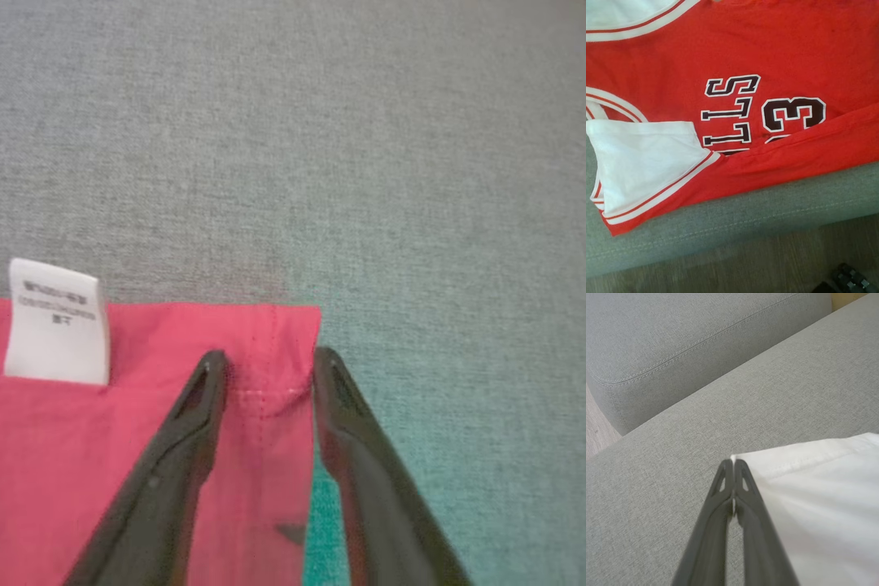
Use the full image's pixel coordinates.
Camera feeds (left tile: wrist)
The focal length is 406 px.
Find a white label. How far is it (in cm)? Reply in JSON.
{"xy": [55, 321], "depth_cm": 10.2}
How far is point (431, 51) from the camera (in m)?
0.191
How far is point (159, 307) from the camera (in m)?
0.118
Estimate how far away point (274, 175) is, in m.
0.156
